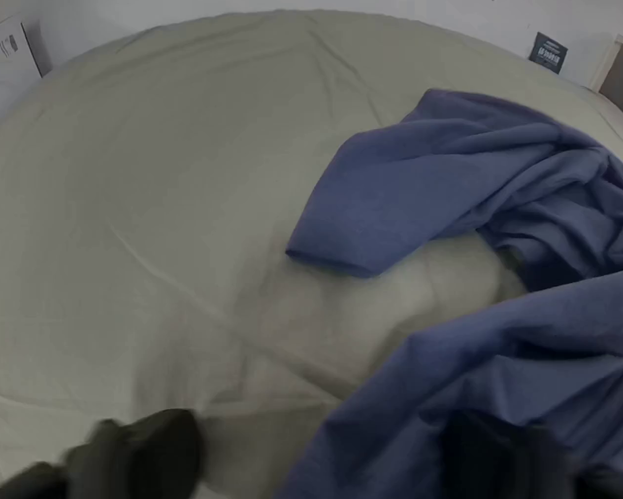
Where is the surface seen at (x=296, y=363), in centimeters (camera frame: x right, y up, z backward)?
(-0.6, -4.5, -10.5)

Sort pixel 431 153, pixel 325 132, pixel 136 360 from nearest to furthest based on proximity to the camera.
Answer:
pixel 136 360
pixel 431 153
pixel 325 132

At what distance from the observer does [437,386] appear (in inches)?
3.43

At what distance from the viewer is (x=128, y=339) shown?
10.6 centimetres

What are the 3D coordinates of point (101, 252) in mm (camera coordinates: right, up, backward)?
(-120, 2, -132)

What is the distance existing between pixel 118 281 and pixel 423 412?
0.152 metres

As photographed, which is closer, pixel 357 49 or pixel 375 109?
pixel 375 109

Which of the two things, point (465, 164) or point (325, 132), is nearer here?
point (465, 164)

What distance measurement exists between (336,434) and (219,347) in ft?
0.192

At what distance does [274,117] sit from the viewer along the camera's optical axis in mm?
198

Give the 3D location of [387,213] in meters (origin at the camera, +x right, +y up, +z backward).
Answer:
(0.035, 0.017, -0.127)

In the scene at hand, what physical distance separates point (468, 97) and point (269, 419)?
25.0 cm

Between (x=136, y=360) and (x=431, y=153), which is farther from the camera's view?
(x=431, y=153)

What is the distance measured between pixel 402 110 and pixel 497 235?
139 millimetres

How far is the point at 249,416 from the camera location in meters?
0.094

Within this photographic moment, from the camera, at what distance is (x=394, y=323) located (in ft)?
0.378

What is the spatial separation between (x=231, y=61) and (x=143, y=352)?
317mm

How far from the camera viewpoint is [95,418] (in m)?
0.084

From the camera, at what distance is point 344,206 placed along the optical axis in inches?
5.22

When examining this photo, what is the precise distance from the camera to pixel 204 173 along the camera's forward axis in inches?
6.43

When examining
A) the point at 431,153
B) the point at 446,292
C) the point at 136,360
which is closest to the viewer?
the point at 136,360

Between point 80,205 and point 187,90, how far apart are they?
15.4 cm

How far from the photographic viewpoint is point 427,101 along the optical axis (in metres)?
0.198
